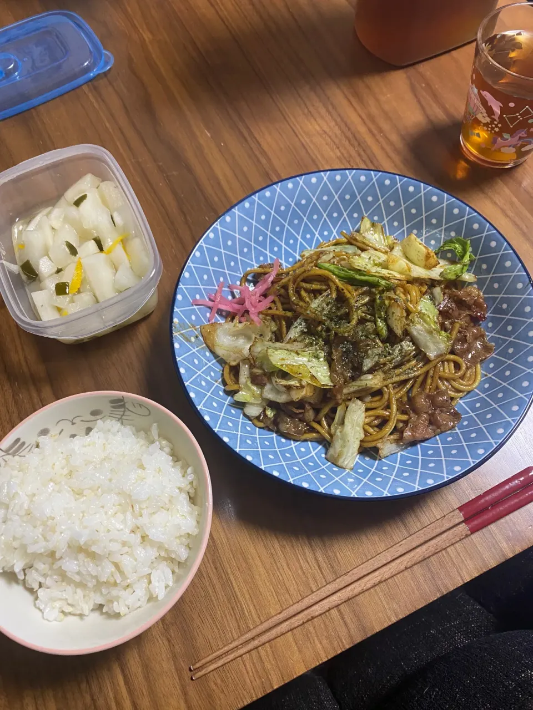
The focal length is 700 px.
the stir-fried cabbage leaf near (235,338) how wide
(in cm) 2.9 centimetres
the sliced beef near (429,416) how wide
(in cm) 3.9 centimetres
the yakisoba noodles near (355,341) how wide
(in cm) 17.1 centimetres
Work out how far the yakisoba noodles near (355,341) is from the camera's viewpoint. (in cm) 45.1 centimetres
